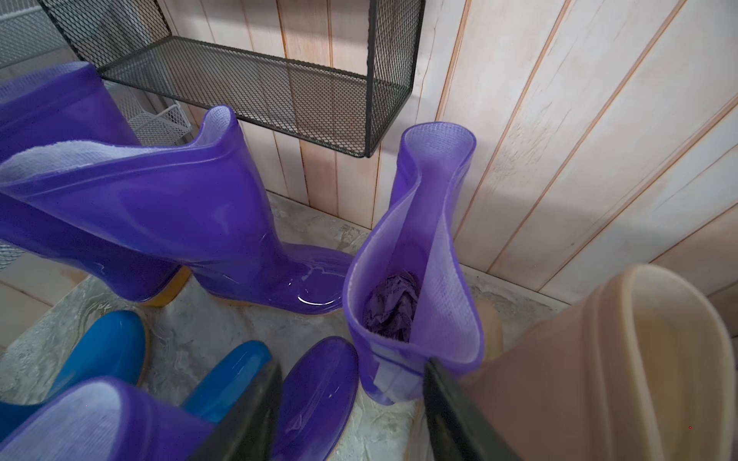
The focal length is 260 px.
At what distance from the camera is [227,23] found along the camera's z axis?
36.5 cm

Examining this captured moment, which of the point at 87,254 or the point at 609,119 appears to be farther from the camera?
the point at 87,254

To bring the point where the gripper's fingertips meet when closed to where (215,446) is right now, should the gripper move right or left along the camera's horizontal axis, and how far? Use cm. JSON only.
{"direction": "left", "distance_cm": 2.9}

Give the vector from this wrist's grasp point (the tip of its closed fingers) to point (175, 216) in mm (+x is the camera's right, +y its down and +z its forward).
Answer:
(-149, -59, 120)

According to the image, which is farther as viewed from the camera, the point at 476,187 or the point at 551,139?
the point at 476,187

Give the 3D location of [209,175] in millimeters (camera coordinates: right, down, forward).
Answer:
(-110, -37, 198)

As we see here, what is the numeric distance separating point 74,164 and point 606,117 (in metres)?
0.441

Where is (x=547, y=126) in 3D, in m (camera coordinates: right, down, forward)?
(0.208, -0.101, 0.276)

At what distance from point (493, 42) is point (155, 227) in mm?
349

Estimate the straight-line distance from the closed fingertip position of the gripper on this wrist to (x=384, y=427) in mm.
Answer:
272

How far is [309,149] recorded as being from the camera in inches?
17.96

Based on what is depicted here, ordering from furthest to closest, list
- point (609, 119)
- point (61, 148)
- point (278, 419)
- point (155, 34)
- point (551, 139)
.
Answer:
point (155, 34) > point (551, 139) > point (609, 119) > point (61, 148) > point (278, 419)

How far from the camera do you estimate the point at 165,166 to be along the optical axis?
0.182 meters

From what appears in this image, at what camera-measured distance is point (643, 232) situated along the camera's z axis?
0.294m

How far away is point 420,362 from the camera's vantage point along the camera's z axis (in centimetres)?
9.6

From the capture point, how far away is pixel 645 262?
313 mm

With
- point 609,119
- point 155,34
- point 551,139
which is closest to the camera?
point 609,119

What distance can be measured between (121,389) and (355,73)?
328 mm

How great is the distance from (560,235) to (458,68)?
243 mm

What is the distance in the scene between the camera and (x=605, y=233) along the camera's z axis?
0.315m

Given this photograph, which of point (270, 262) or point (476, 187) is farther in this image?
point (476, 187)

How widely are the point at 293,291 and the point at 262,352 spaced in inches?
3.09

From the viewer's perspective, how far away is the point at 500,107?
0.931ft

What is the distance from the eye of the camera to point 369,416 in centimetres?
31.1

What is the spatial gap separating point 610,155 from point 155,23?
563 millimetres

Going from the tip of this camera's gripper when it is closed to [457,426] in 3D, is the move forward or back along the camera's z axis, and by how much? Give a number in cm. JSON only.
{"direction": "back", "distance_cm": 2.7}

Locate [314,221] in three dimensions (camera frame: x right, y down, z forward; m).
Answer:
(-0.077, -0.012, 0.499)
